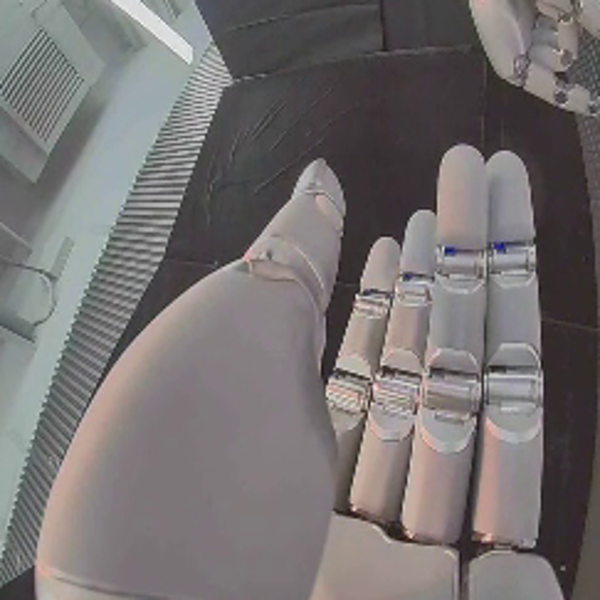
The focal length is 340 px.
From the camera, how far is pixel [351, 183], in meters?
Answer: approx. 0.957 m
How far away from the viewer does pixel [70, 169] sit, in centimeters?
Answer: approx. 181.3 cm
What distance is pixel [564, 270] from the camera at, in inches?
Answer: approx. 27.0 in
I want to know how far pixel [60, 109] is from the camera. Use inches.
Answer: approx. 65.1 in
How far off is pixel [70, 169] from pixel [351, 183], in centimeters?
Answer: approx. 189.1 cm
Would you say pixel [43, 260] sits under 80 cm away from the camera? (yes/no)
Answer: no
